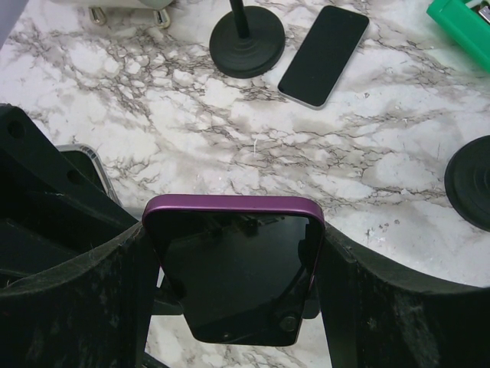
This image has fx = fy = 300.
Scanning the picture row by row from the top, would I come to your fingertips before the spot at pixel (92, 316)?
yes
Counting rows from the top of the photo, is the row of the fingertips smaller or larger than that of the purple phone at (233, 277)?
smaller
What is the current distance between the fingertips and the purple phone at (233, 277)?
1.0 inches
